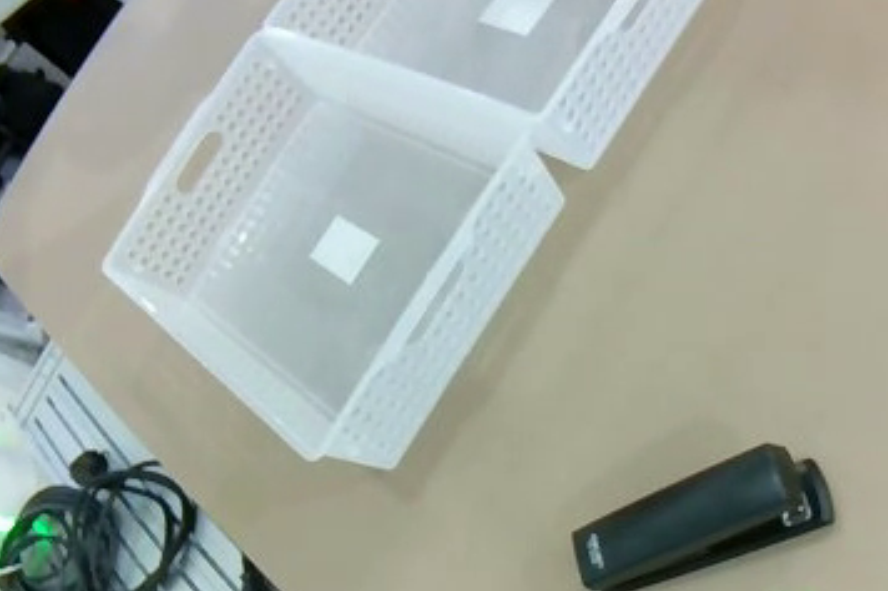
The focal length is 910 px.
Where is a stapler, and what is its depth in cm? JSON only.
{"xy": [702, 519], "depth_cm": 38.3}
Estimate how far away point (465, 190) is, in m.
0.57
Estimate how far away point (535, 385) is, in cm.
50.2
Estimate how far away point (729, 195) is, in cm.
48.1
